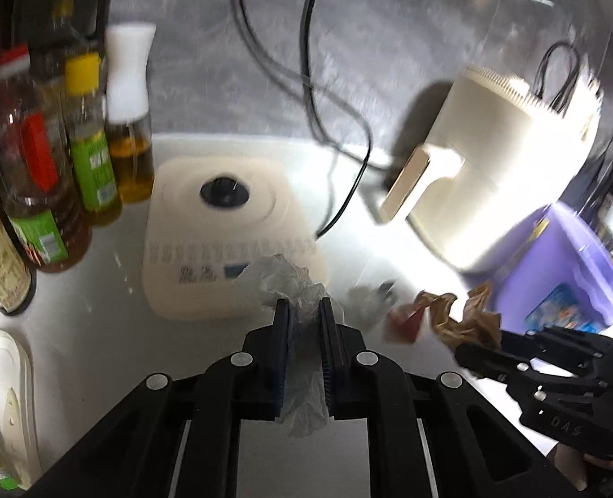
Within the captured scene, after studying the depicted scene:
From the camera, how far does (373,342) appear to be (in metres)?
0.249

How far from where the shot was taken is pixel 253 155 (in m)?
0.364

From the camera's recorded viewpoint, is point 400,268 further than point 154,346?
Yes

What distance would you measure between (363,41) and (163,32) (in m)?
0.252

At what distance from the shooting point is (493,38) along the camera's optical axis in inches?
11.26

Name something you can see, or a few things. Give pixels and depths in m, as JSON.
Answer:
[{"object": "cream induction cooker", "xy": [220, 238], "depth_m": 0.253}, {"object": "crumpled white tissue", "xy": [296, 291], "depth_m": 0.117}]

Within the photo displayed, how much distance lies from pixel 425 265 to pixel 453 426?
0.326 m

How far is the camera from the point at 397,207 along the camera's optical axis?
33.9cm

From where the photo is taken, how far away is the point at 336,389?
0.070 metres

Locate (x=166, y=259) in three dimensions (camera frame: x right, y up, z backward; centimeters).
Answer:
(-12.2, -1.0, -22.0)

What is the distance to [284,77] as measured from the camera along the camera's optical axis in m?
0.303

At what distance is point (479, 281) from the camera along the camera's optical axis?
35.6 centimetres

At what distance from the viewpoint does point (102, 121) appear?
0.636 feet

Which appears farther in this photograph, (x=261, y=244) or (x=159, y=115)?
(x=159, y=115)

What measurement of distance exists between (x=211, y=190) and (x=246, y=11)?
0.717 ft

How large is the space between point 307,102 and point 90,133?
27.2cm

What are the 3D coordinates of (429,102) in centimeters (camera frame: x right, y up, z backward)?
(20.5, 23.9, -37.7)

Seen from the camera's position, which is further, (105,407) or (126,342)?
(126,342)
